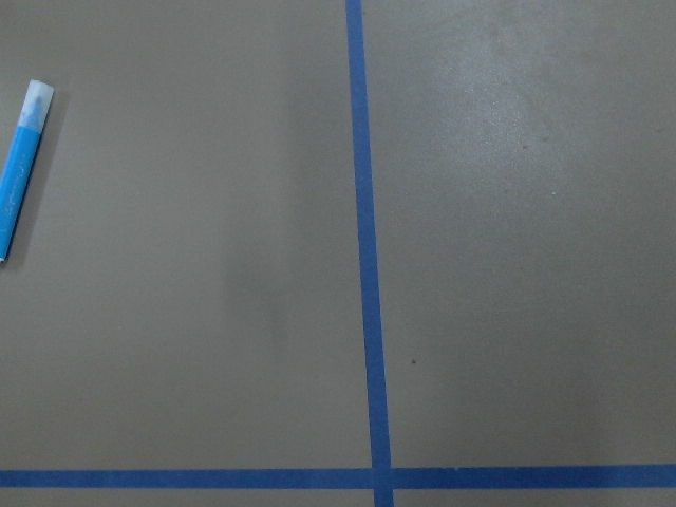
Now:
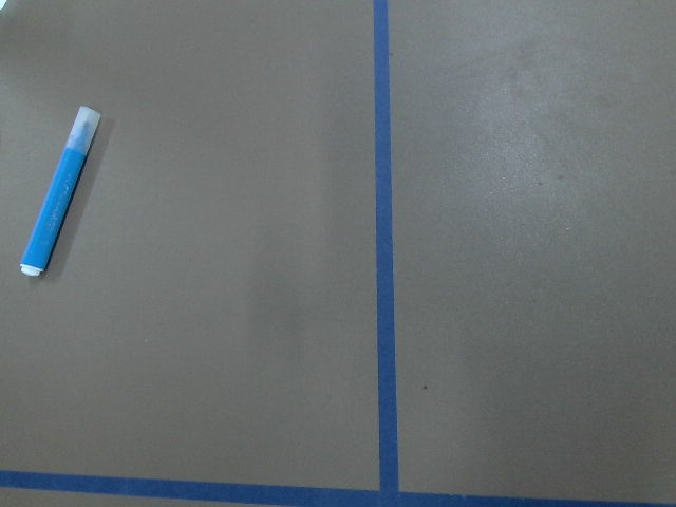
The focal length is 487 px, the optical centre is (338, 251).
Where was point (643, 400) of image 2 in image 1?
[634, 364]
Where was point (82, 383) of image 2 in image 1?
[55, 376]
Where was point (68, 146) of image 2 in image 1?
[20, 124]
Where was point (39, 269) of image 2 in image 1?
[1, 259]
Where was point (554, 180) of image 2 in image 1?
[538, 142]
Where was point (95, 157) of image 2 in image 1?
[51, 136]
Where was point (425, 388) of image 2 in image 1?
[413, 362]
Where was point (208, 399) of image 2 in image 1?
[190, 386]
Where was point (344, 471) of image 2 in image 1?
[335, 451]
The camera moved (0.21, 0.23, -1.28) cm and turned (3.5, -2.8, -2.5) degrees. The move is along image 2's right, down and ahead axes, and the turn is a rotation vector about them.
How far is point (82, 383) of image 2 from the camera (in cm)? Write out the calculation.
Match in image 1: (55, 376)
Lens distortion: small
Corrected for the turn = (55, 376) rotated by (-3.5, 2.8, 2.5) degrees = (76, 392)
Parallax in y = 392 - 383 = 9 px, too small to triangulate
Estimated depth ~ 32.5 cm
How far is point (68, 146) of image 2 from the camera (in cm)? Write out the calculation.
Match in image 1: (20, 124)
Lens distortion: small
Corrected for the turn = (20, 124) rotated by (-3.5, 2.8, 2.5) degrees = (62, 146)
Parallax in x = 62 - 68 = -6 px, too small to triangulate
Estimated depth ~ 36.9 cm
